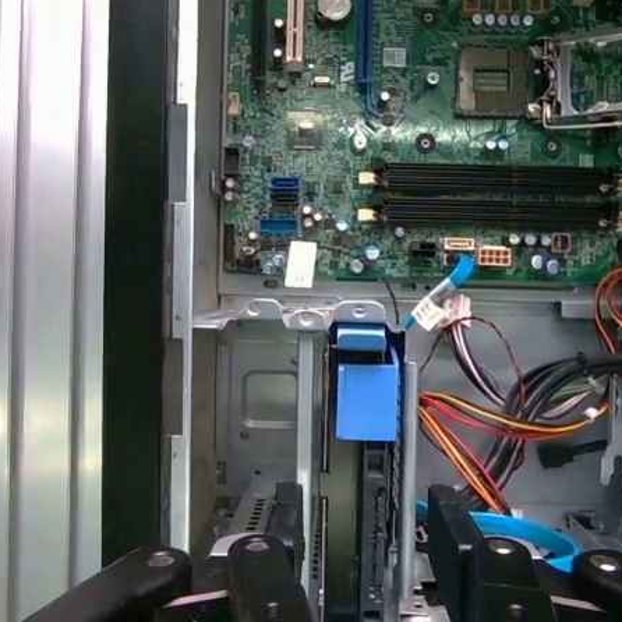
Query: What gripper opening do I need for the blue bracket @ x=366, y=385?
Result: The blue bracket @ x=366, y=385 measures 0.8 in across.
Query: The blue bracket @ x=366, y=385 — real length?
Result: End to end, the blue bracket @ x=366, y=385 spans about 1.6 in.
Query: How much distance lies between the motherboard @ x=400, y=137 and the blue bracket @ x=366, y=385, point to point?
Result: The direct distance between the motherboard @ x=400, y=137 and the blue bracket @ x=366, y=385 works out to 7.4 in.
